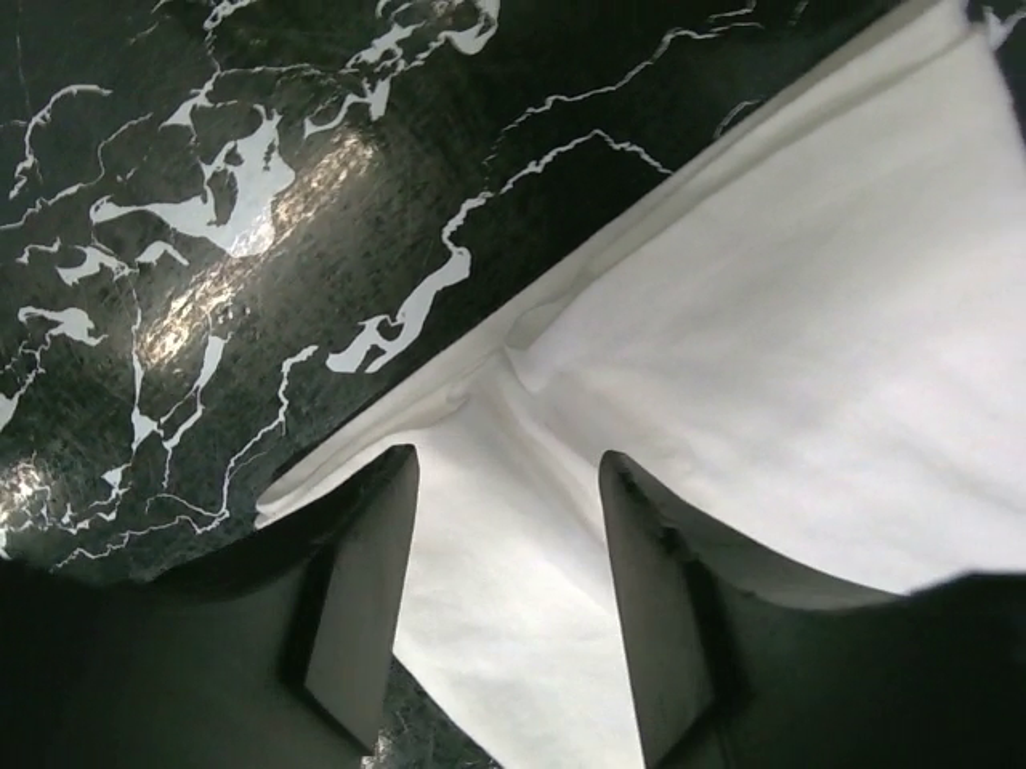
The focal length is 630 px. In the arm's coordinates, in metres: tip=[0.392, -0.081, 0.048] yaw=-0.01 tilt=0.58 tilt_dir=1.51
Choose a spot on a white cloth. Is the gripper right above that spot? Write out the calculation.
White cloth: at (792, 332)
Going straight down, the gripper lands at: (504, 416)
Offset right in the image: about 0.084 m
Offset up in the image: about 0.026 m
Image right, in the arm's axes = (cos(yaw), sin(yaw)) = (cos(-0.01), sin(-0.01)) = (1.000, -0.010)
Image up, in the arm's axes = (-sin(yaw), cos(yaw)) = (0.010, 1.000)
Move = offset right * image right + offset up * image up = 0.084 * (1.000, -0.010) + 0.026 * (0.010, 1.000) = (0.084, 0.025) m
New position = tip + move = (0.392, -0.081) + (0.084, 0.025) = (0.476, -0.056) m
Distance to move = sqrt(0.084^2 + 0.025^2) = 0.088 m
Lined up (within 0.02 m)? 0.088 >= 0.02, so no
